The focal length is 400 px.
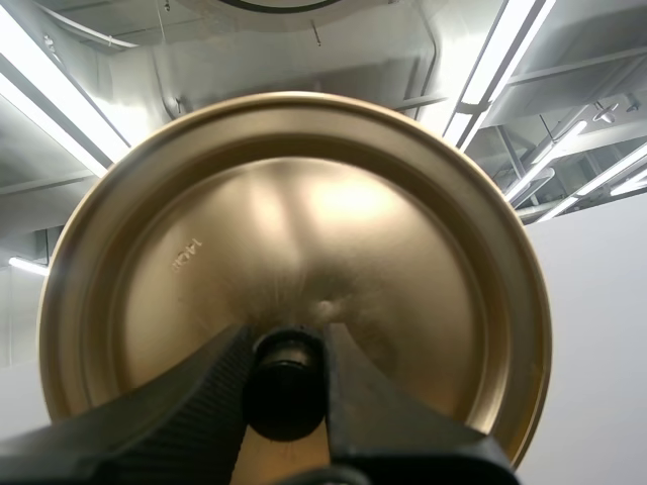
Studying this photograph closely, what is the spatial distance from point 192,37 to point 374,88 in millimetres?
933

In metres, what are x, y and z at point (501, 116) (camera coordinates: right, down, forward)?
(1.114, -0.815, 2.544)

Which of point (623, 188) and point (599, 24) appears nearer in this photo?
point (599, 24)

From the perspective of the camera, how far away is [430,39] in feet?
6.16

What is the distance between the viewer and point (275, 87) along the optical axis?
186.8cm

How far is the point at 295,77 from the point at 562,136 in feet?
7.88

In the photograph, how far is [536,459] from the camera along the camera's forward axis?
391 mm

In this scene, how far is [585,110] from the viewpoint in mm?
2981

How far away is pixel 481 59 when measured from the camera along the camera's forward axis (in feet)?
5.91

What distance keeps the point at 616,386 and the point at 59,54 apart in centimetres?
215.7

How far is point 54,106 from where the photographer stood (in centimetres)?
155.2

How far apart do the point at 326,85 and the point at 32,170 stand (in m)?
1.59

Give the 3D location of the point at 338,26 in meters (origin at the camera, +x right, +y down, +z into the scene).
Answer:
(0.036, -1.025, 1.860)

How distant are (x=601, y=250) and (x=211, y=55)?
187.9 cm

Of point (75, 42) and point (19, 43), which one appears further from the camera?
point (75, 42)

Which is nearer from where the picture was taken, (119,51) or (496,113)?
(119,51)

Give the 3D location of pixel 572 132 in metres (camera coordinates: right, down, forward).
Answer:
(1.898, -0.856, 3.055)

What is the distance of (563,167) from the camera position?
470.6 cm

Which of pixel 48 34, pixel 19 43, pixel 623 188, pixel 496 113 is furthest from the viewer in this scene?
pixel 623 188

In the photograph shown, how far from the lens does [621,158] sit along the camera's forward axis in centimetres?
409.9

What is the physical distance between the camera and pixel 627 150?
13.197 feet

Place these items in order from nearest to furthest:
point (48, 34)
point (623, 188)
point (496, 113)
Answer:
point (48, 34) → point (496, 113) → point (623, 188)

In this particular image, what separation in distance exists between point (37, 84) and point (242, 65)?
32.36 inches
